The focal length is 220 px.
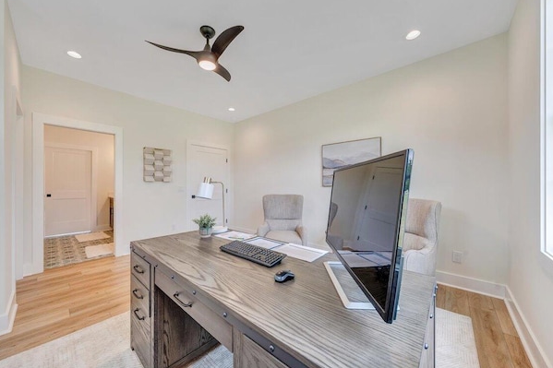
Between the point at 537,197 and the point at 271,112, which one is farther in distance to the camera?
the point at 271,112

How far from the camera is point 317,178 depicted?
3571 millimetres

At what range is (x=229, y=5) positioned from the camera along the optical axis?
1.79m

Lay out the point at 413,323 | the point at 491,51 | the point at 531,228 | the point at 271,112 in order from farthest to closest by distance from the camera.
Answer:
1. the point at 271,112
2. the point at 491,51
3. the point at 531,228
4. the point at 413,323

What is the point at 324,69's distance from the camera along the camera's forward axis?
2.81 m

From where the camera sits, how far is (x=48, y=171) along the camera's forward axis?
4.55 m

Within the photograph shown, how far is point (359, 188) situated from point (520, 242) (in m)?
2.00

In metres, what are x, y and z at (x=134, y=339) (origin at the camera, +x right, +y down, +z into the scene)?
(-0.96, 1.05, 1.45)

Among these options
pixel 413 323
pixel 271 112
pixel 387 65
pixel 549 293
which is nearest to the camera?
pixel 413 323

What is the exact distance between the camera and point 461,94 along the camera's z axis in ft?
7.78

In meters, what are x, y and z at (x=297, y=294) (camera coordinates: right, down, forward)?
(0.08, 0.40, 0.79)

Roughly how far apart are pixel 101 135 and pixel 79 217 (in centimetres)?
196

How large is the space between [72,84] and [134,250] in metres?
3.05

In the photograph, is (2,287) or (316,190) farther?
(316,190)

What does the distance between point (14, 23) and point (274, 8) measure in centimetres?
241

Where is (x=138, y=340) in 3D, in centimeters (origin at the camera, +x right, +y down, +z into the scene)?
(-90, 102, 140)

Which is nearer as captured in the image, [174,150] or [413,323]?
[413,323]

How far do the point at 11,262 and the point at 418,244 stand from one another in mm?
3834

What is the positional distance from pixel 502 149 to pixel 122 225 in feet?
16.1

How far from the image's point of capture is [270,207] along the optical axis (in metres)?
3.42

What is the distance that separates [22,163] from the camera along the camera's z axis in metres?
2.57

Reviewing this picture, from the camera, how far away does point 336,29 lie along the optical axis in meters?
2.09

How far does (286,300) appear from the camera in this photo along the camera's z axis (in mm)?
745
